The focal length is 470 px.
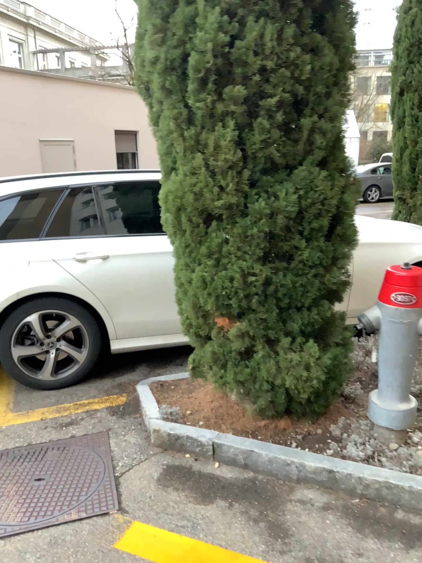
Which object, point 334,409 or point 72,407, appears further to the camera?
point 72,407

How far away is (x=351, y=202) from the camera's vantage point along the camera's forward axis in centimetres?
229

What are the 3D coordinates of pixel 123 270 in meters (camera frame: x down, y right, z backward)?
(-0.03, -0.59, -3.18)

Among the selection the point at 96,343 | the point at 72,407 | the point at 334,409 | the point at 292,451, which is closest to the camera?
the point at 292,451

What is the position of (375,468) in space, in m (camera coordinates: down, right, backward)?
(0.82, 0.71, -2.00)

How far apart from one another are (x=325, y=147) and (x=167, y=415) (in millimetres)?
1631

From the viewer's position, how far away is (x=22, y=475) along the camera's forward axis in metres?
2.27

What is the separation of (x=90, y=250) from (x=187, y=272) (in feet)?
3.58

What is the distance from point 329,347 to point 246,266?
693 millimetres

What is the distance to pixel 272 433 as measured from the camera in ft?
7.98

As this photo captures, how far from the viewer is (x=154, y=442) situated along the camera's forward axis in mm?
2477

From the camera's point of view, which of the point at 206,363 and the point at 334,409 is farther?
the point at 334,409

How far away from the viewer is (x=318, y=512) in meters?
1.91

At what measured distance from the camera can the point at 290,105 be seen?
6.63 ft

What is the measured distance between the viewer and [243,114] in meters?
1.99

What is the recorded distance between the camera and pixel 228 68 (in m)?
1.93

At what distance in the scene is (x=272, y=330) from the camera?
7.52 ft

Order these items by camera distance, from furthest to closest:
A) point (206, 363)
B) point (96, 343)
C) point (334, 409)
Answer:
point (96, 343) → point (334, 409) → point (206, 363)

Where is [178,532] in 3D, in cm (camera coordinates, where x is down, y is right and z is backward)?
(102, -13, -186)

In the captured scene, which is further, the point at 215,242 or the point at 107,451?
the point at 107,451

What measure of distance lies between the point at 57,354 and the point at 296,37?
244cm

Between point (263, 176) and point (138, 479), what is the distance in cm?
151

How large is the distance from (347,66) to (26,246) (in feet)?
7.23
